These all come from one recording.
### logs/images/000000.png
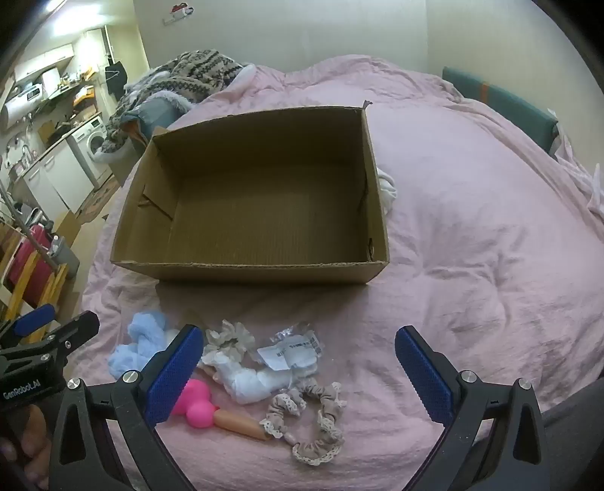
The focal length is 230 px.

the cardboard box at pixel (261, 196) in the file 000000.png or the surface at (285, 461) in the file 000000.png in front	the surface at (285, 461) in the file 000000.png
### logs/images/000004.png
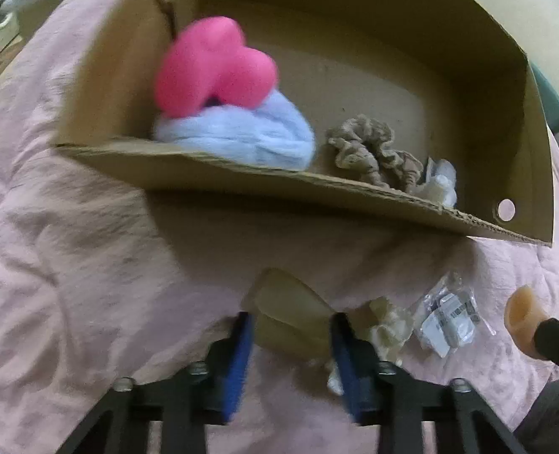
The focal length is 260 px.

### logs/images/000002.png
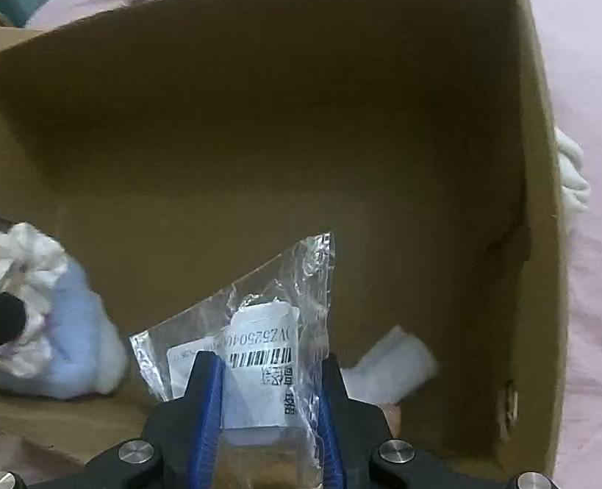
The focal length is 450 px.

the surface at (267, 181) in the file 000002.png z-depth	9.7 inches
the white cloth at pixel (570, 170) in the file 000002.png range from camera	8.6 inches
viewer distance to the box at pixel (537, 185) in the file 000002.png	5.1 inches
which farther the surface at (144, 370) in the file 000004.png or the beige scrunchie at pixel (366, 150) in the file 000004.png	the beige scrunchie at pixel (366, 150) in the file 000004.png
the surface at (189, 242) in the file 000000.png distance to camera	11.9 inches
